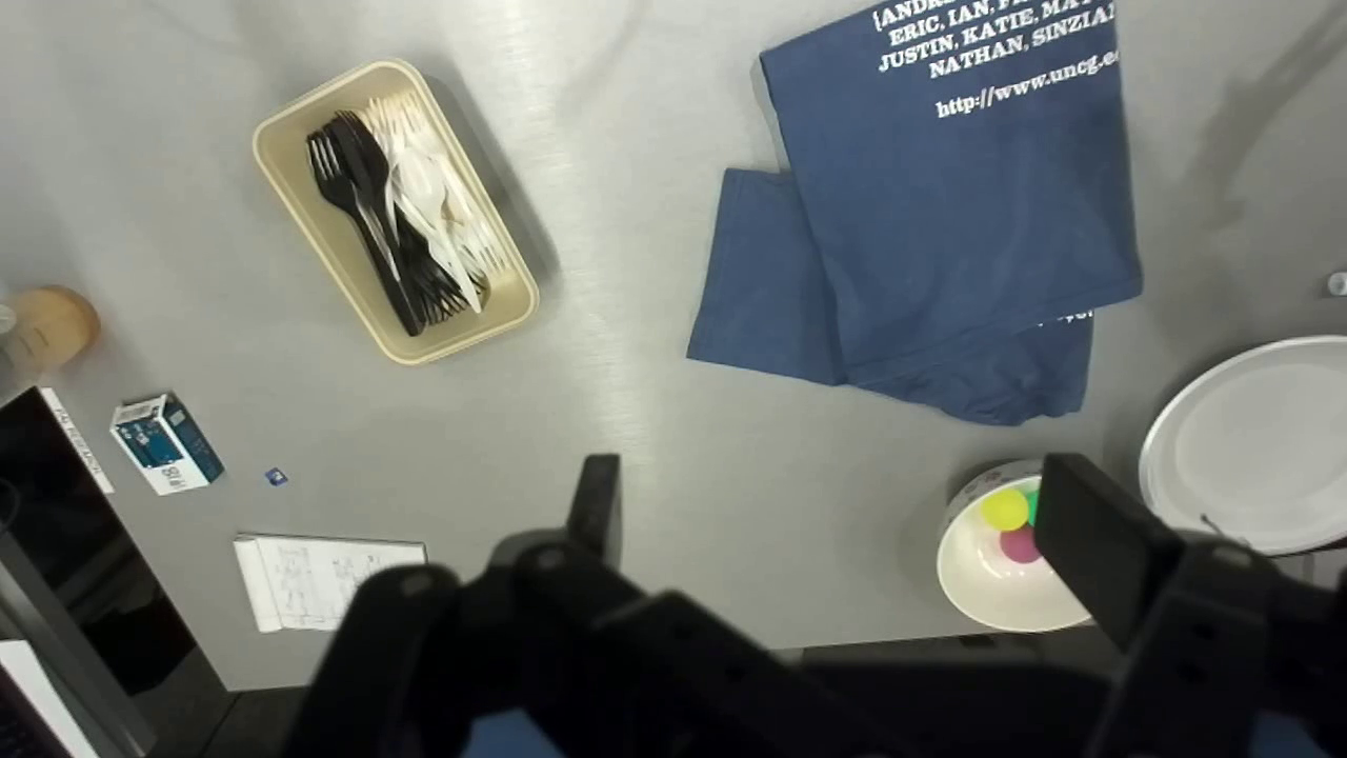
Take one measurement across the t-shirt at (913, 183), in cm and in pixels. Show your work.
True size ~ 28.5 cm
Opposite edges: (780, 156), (1134, 230)
Size in pixels = sqrt((1134 - 780)**2 + (230 - 156)**2) = 362 px
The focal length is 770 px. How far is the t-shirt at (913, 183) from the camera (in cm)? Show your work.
Distance = focal length * true size / size in pixels = 770 * 28.5 / 362 = 60.6 cm
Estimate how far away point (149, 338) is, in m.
0.73
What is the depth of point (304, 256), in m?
0.68
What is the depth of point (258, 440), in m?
0.77
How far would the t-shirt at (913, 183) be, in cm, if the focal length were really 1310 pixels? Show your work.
Distance = focal length * true size / size in pixels = 1310 * 28.5 / 362 = 103.1 cm
